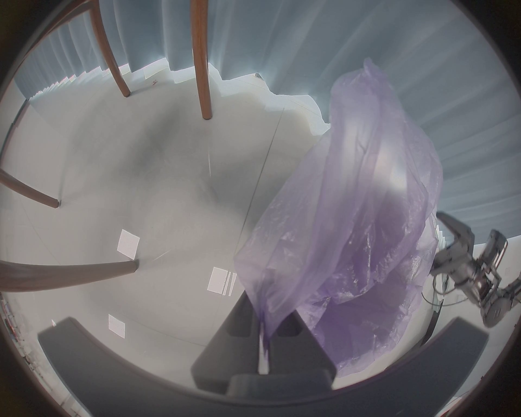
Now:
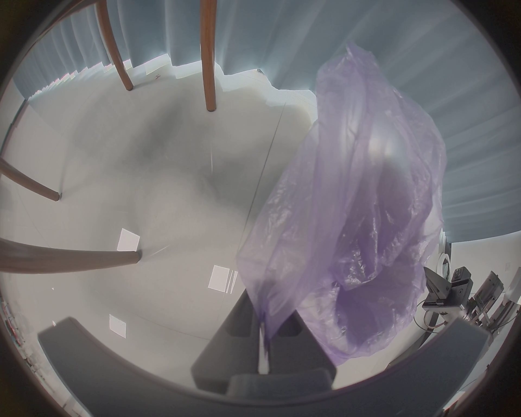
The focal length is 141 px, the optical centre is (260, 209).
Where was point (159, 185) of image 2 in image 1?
[158, 192]
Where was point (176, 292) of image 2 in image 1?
[175, 297]
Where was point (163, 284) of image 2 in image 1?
[162, 289]
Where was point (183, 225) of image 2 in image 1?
[181, 231]
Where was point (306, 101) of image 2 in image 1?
[304, 107]
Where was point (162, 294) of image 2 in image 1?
[162, 298]
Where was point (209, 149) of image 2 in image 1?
[206, 155]
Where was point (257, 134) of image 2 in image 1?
[255, 139]
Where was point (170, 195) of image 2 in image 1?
[168, 201]
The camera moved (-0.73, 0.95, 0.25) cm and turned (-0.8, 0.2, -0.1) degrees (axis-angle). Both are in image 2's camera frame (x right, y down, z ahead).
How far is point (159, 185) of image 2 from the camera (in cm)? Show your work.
In image 1: (158, 192)
Lens distortion: too large to triangulate
Estimated depth ~ 27.7 cm
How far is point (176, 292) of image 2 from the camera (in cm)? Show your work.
In image 1: (175, 297)
Lens distortion: too large to triangulate
Estimated depth ~ 24.6 cm
